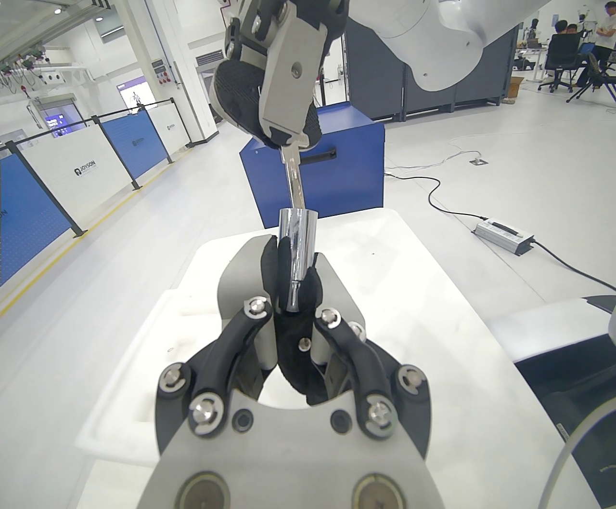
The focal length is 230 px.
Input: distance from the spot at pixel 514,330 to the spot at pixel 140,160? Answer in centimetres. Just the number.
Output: 522.1
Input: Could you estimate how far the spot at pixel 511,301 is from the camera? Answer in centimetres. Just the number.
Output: 100.3
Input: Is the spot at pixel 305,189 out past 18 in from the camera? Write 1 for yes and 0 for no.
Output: 1
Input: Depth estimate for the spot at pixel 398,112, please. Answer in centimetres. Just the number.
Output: 360.4
